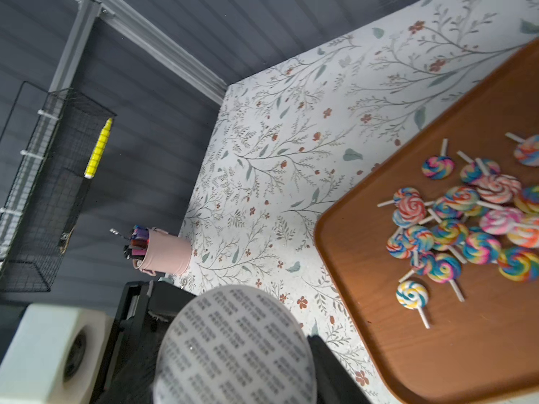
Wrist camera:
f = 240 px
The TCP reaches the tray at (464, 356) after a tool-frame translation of 20 cm right, 11 cm down and 8 cm forward.
